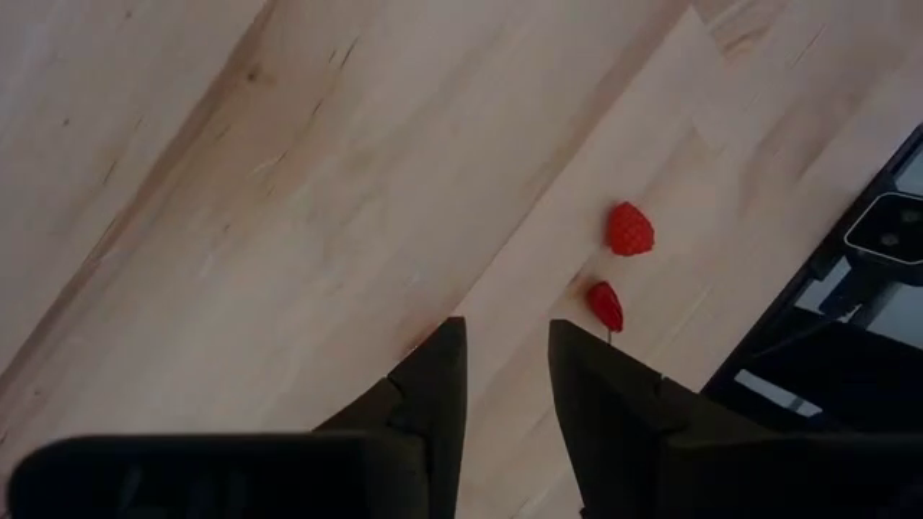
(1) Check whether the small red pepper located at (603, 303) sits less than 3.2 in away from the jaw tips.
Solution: No.
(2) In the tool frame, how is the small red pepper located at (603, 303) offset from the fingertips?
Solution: Right by 2.5 in, down by 2.0 in, forward by 5.3 in.
